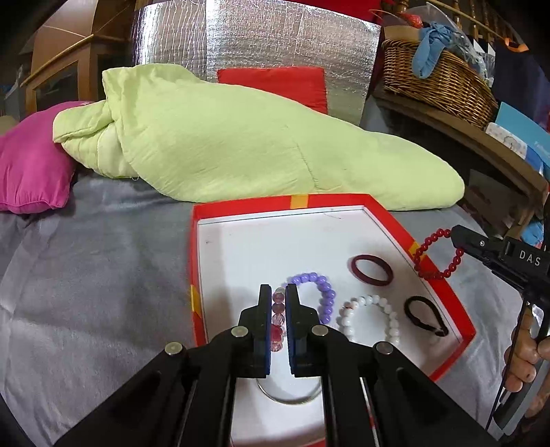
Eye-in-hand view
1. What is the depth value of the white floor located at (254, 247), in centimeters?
23.8 centimeters
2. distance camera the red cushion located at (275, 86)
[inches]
24.5 inches
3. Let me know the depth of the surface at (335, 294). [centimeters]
19.3 centimeters
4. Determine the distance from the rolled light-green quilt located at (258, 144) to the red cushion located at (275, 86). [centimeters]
55.1 centimeters
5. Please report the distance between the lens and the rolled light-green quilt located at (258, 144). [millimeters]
265 millimeters
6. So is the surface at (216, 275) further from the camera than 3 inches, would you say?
yes
